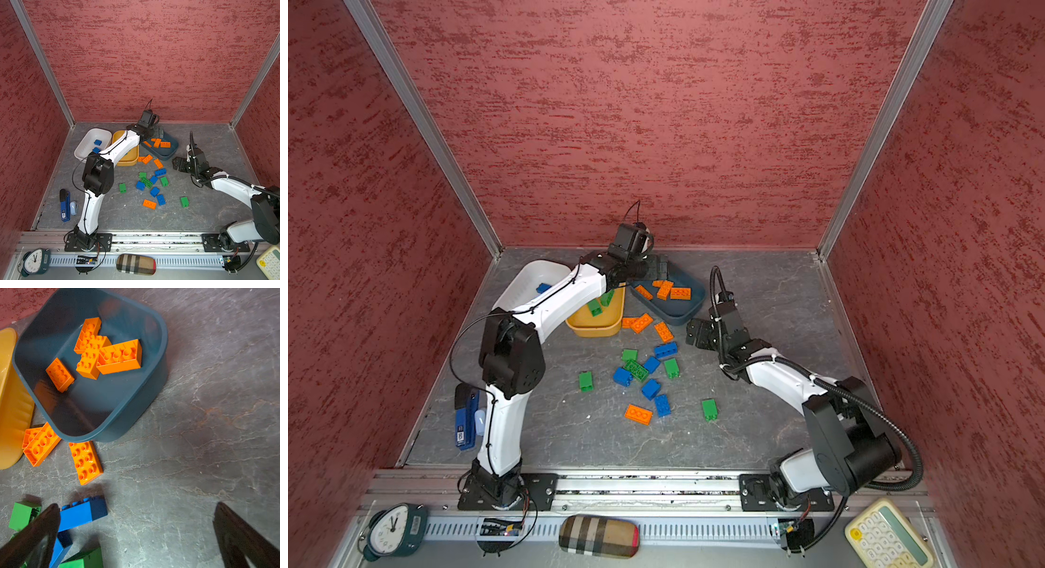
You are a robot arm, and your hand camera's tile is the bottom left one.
gripper to the long blue brick located at <82, 512>: go left or go right?
=> From the hand's current position, the long blue brick located at <82, 512> is to the left.
I need the approach-axis distance from the fingertips to the long blue brick located at <82, 512>. [inches]
=> Moving straight along its axis, the tool tip reaches the level of the long blue brick located at <82, 512> after 2.1 inches.
